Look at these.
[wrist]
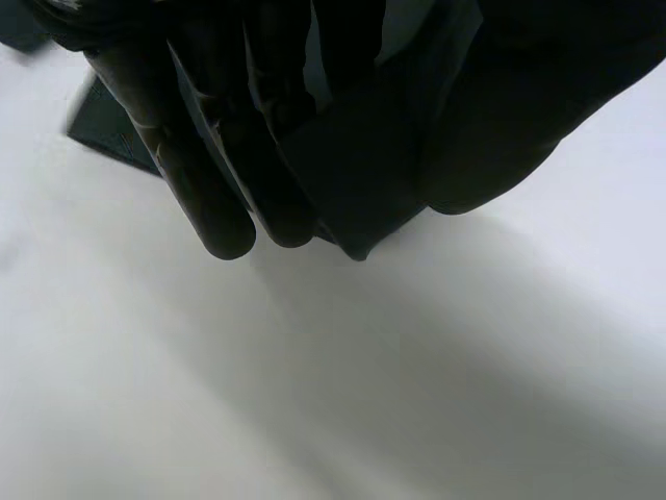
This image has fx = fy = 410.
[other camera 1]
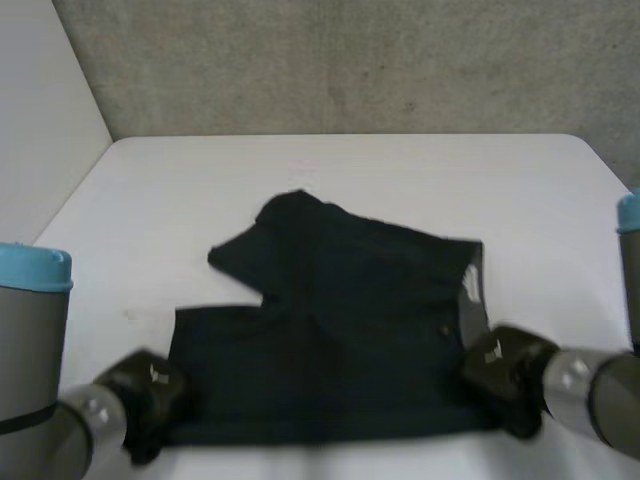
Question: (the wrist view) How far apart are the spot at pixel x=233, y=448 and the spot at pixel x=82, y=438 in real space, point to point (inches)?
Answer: 5.3

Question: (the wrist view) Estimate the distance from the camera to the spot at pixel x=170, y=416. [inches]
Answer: 13.3

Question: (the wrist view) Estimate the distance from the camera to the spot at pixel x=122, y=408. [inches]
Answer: 13.5

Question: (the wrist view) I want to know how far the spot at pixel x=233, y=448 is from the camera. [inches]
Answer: 12.7

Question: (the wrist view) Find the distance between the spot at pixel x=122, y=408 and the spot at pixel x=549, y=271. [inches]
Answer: 14.5

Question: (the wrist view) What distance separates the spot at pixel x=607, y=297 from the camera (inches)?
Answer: 12.1

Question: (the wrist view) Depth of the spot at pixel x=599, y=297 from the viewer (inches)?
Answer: 12.1

